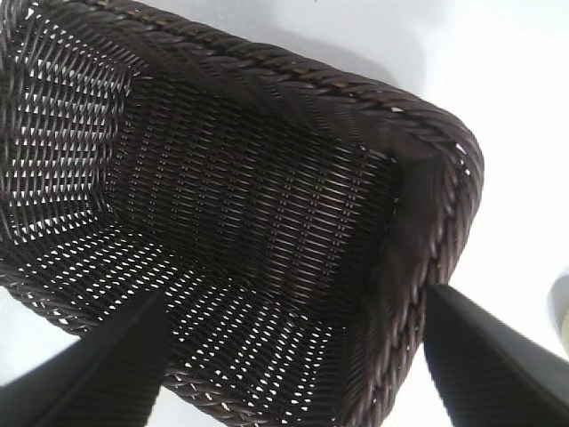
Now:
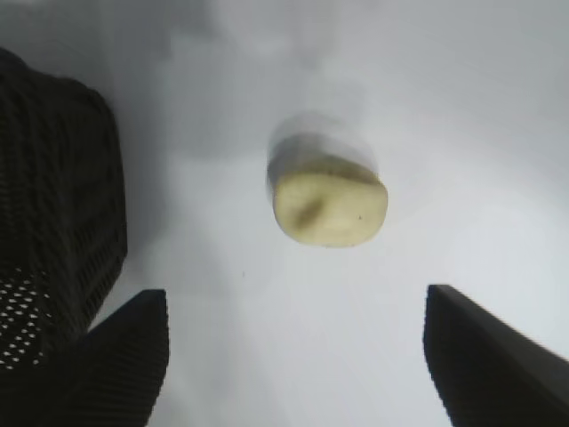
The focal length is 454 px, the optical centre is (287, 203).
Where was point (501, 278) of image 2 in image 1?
out of view
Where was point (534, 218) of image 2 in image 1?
out of view
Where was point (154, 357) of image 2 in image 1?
on the gripper
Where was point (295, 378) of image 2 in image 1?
out of view
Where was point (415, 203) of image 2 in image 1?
out of view
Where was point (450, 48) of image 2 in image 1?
out of view
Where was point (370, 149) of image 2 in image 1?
out of view
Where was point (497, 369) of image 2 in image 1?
on the gripper
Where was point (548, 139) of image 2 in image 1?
out of view
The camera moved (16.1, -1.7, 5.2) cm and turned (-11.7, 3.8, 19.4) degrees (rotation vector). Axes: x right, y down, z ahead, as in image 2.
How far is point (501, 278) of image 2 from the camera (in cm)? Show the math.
Same point in image 1: out of view, so can't triangulate
Estimated depth ≈ 25.9 cm
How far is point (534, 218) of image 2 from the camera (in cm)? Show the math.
Same point in image 1: out of view, so can't triangulate
Estimated depth ≈ 24.7 cm
